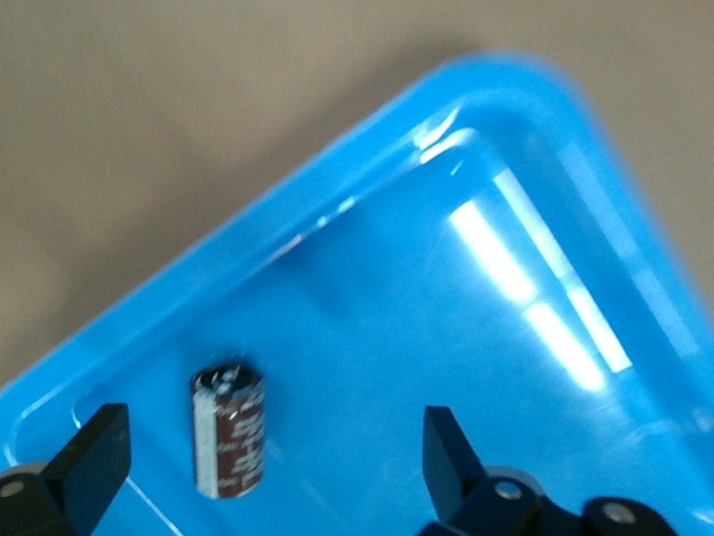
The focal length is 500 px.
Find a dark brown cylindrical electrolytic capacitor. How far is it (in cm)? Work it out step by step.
Pixel: (228, 392)
Edge pixels: (225, 364), (232, 496)
Span in the image = sqrt((232 - 225)**2 + (496 - 364)**2) = 132 px
Actual span ~ 5.7 cm
Depth = focal length * actual span / span in the image = 500 * 5.7 / 132 = 21.6 cm
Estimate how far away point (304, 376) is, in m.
0.212
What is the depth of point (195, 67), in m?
0.187
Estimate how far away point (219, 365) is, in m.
0.212
